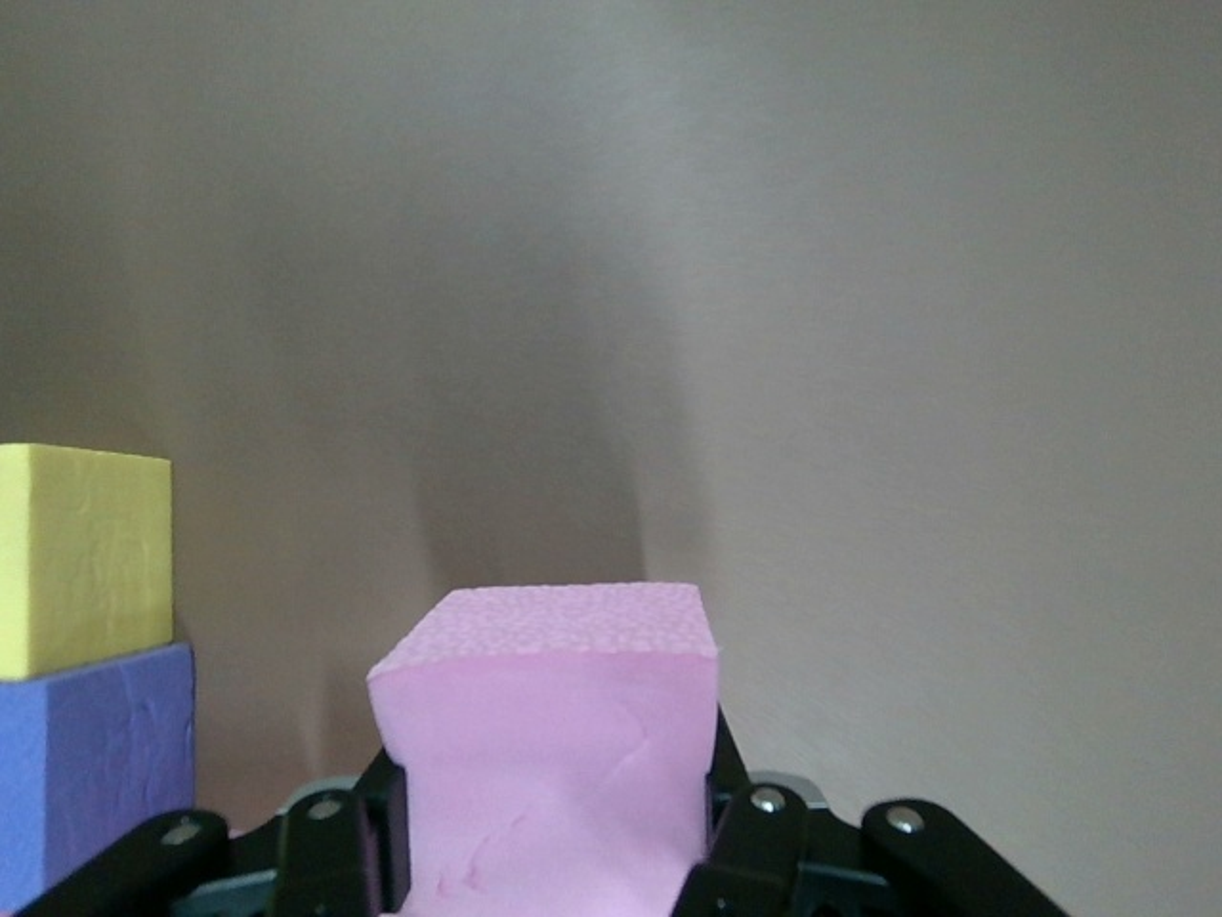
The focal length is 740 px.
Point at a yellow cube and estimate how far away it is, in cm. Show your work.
Location: (86, 558)
Opposite edges: (85, 449), (85, 663)
Apparent span = 663 - 449 = 214 px
Physical span ≈ 6.2 cm
Depth = focal length × physical span / apparent span = 740 × 6.2 / 214 = 21.4 cm
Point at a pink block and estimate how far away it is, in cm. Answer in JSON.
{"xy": [545, 715], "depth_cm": 12.2}
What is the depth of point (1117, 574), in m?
0.240
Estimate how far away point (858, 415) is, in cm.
24.8
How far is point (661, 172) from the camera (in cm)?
25.7
